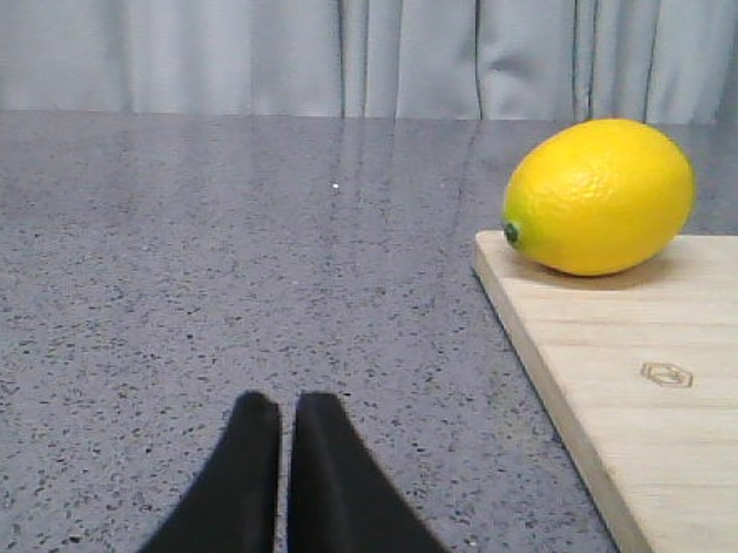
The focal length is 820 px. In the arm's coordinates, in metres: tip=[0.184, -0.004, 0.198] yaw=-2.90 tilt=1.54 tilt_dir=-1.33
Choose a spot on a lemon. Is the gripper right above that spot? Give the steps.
Lemon: at (595, 196)
Going straight down, the gripper lands: below the picture
Offset right in the picture ≈ 0.131 m
Offset up in the picture ≈ 0.218 m
Picture right, in the arm's axes = (cos(yaw), sin(yaw)) = (cos(-2.90), sin(-2.90)) = (-0.971, -0.239)
Picture up, in the arm's axes = (-sin(yaw), cos(yaw)) = (0.239, -0.971)
Move = offset right * picture right + offset up * picture up = 0.131 * (-0.971, -0.239) + 0.218 * (0.239, -0.971) = (-0.075, -0.243) m
New position = tip + move = (0.184, -0.004) + (-0.075, -0.243) = (0.109, -0.247) m
Length of the move = sqrt((-0.075)^2 + (-0.243)^2) = 0.254 m
Lined up (within 0.02 m)? 0.254 >= 0.02, so no
